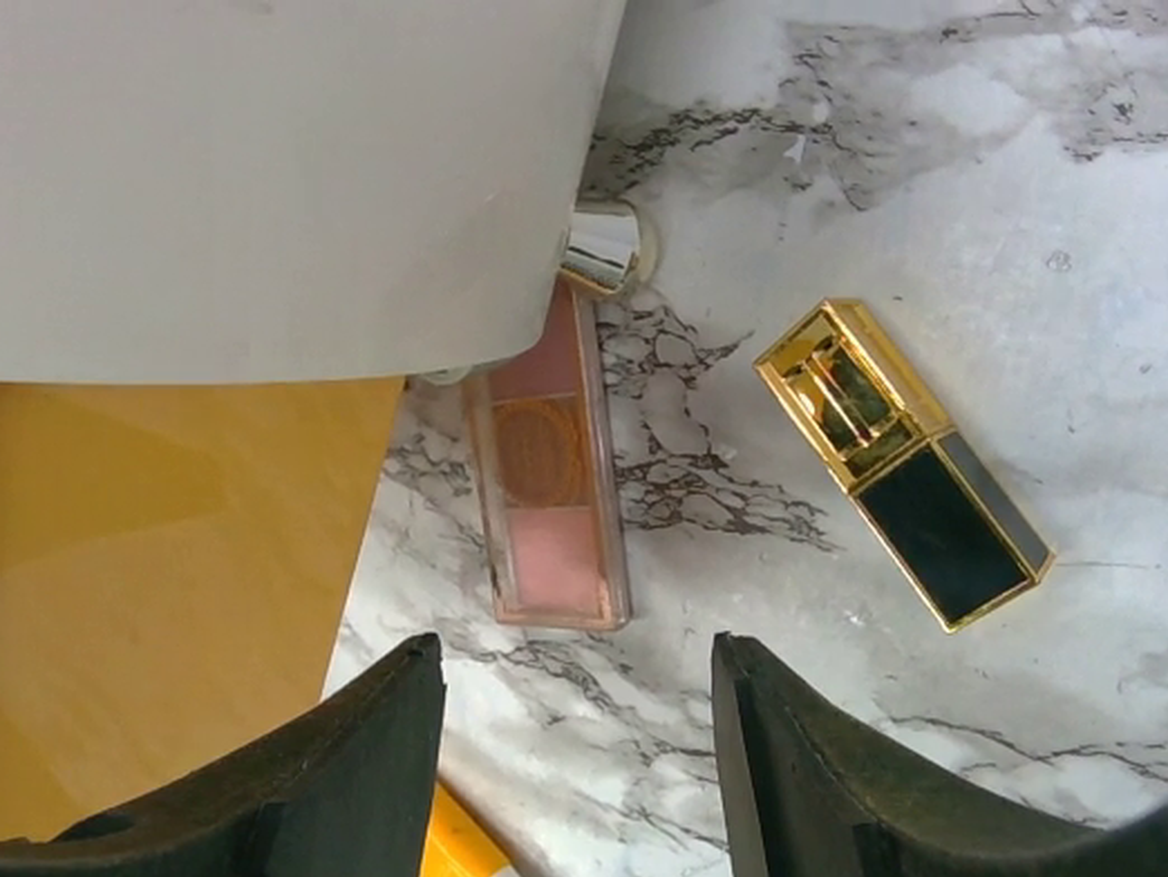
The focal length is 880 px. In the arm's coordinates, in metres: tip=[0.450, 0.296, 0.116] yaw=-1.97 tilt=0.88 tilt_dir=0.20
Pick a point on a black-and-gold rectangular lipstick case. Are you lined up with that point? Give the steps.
Black-and-gold rectangular lipstick case: pixel (844, 381)
Going straight down, the gripper lands at: (804, 560)
Gap right in the picture ≈ 0.019 m
Gap up in the picture ≈ 0.046 m
Picture right, in the arm's axes = (cos(yaw), sin(yaw)) = (cos(-1.97), sin(-1.97)) = (-0.389, -0.921)
Picture up, in the arm's axes = (-sin(yaw), cos(yaw)) = (0.921, -0.389)
Move = gap right × picture right + gap up × picture up = 0.019 × (-0.389, -0.921) + 0.046 × (0.921, -0.389) = (0.035, -0.035) m
Target = tip + move = (0.450, 0.296) + (0.035, -0.035) = (0.485, 0.261) m
Length of the move = √(0.035² + (-0.035)²) = 0.049 m
Lined up (within 0.02 m)? 0.049 ≥ 0.02, so no
